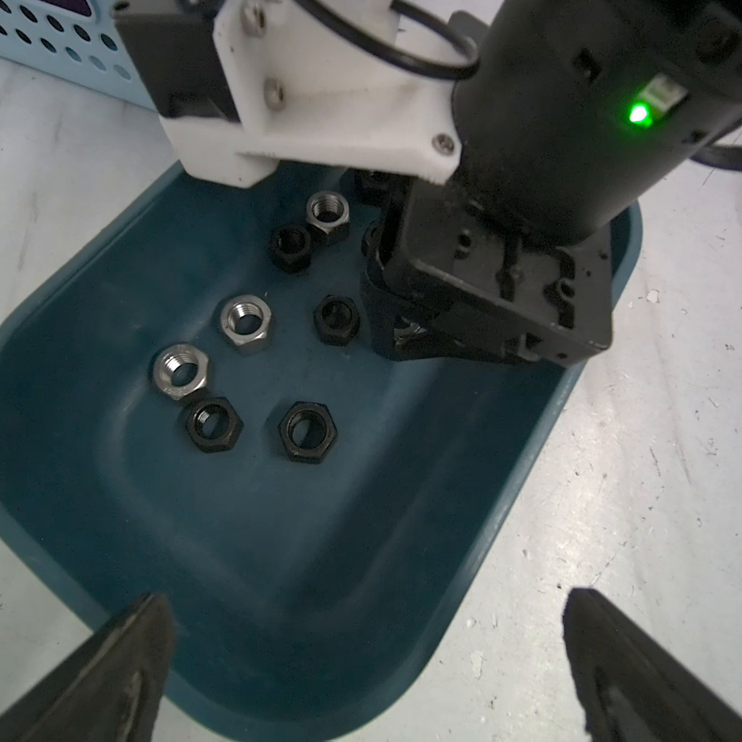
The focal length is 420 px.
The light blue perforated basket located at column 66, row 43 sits 27.5 cm from the gripper's fingertips.
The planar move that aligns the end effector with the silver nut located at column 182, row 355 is 7.4 cm left and 0.8 cm up.
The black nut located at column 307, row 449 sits 17.9 cm from the camera.
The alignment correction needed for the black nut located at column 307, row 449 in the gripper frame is 1.8 cm left and 2.2 cm down.
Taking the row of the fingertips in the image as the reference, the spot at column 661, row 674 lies below it.
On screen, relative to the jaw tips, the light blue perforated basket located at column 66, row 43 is higher.
